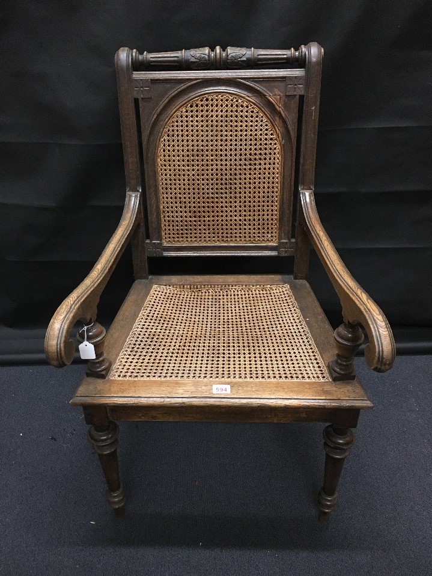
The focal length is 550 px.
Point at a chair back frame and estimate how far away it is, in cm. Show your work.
Location: (250, 88)
Opposite edges: (196, 50), (254, 254)
Span in the image = √((254 - 196)² + (254 - 50)²) = 212 px
Actual span ≈ 50.0 cm
Depth = focal length · actual span / span in the image = 550 · 50.0 / 212 = 129.7 cm
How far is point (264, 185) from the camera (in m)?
1.37
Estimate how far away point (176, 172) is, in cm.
136.4
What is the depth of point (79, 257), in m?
1.69
